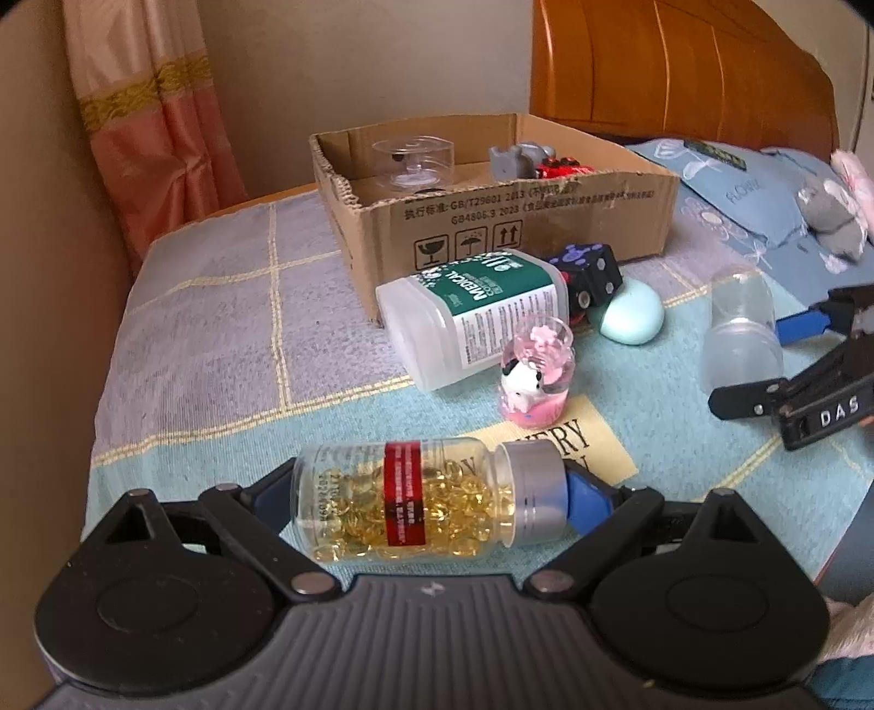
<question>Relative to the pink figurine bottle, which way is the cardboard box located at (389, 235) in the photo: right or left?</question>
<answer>left</answer>
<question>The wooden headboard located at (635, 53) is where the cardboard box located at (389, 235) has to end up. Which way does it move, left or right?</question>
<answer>right</answer>
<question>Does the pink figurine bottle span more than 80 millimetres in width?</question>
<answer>nope</answer>
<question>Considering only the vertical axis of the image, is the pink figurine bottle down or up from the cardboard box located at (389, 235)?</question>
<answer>down</answer>
